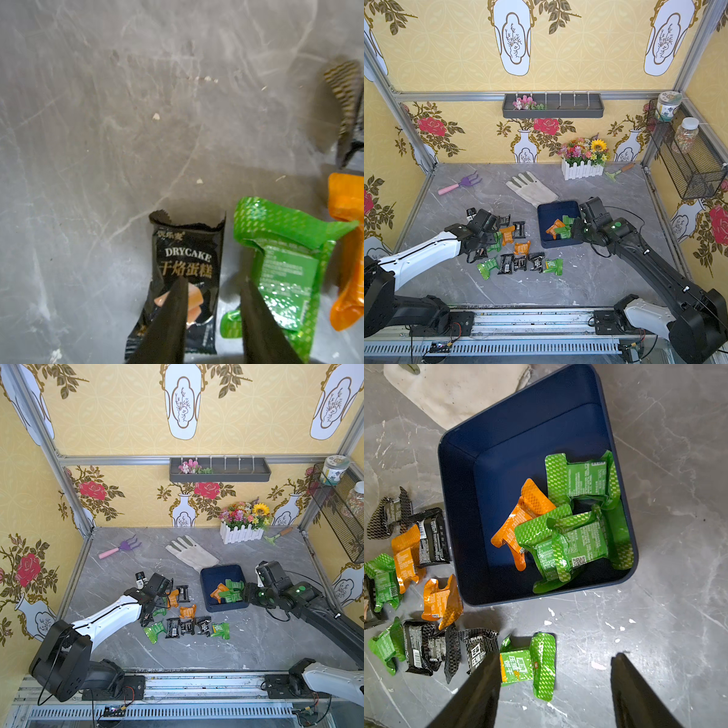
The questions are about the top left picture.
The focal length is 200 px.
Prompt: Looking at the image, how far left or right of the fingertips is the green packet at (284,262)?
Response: Right: 44 mm

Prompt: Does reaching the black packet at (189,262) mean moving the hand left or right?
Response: Left

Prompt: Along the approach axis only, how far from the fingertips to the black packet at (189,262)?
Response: About 25 mm

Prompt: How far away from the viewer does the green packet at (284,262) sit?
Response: About 120 mm

